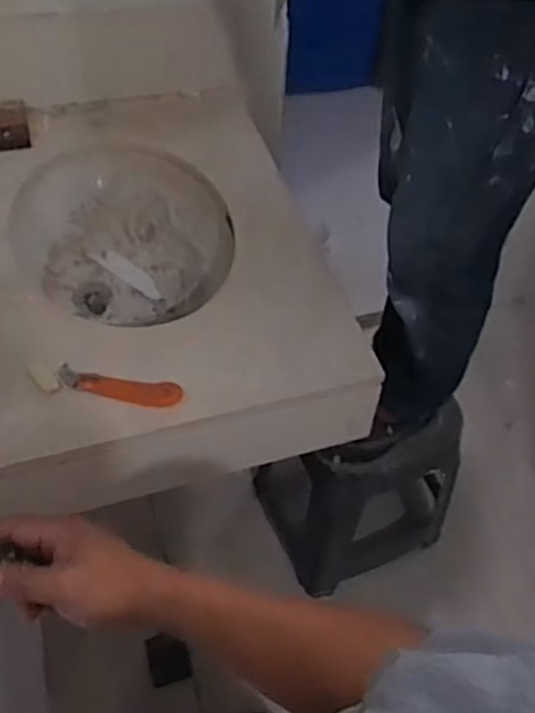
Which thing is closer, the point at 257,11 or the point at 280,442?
the point at 280,442

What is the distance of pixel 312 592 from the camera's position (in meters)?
1.528

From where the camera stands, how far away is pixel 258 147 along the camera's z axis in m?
1.213

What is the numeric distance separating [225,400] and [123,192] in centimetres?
48.7

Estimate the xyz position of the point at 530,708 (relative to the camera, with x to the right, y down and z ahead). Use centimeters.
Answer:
(10.0, 13.4, 25.1)

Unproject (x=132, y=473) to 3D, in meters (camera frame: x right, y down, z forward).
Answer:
(-0.173, 0.151, 0.885)

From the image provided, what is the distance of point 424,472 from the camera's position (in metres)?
1.383

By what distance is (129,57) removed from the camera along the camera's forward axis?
1.207m

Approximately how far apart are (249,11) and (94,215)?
0.446 metres

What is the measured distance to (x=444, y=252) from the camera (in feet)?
2.835

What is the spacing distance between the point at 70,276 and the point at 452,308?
25.24 inches

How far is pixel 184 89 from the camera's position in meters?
1.243

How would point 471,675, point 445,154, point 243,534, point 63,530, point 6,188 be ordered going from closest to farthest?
1. point 471,675
2. point 63,530
3. point 445,154
4. point 6,188
5. point 243,534

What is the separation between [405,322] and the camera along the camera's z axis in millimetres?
997

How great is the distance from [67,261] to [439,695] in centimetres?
103.9

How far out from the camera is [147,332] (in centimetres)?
91.9

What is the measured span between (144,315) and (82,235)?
204 millimetres

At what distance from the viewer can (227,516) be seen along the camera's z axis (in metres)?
1.640

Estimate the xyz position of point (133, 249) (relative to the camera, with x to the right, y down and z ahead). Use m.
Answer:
(-0.230, -0.184, 1.198)

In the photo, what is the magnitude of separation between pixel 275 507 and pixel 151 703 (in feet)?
1.536

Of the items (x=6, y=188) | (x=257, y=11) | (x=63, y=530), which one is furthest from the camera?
(x=257, y=11)

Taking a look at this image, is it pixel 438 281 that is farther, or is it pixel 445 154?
pixel 438 281

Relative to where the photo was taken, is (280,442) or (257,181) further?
(257,181)
